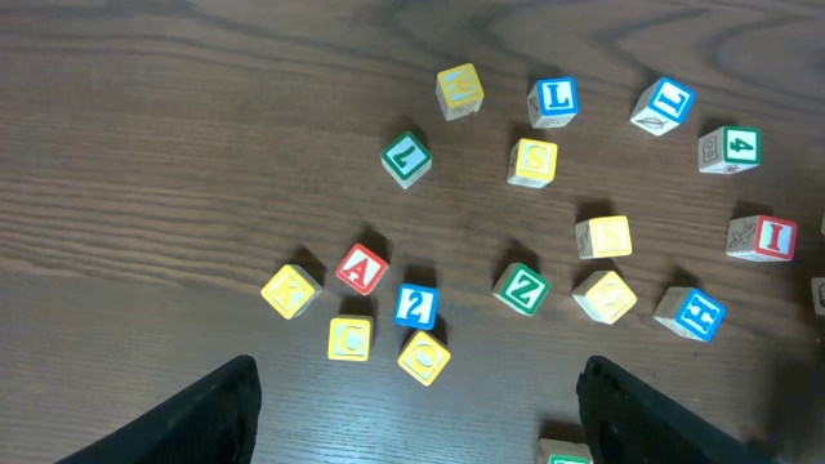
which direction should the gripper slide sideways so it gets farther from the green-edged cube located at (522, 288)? left
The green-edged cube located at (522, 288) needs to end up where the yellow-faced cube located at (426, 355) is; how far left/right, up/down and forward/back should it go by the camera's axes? 7.3 cm left, 4.9 cm down, 0.5 cm back
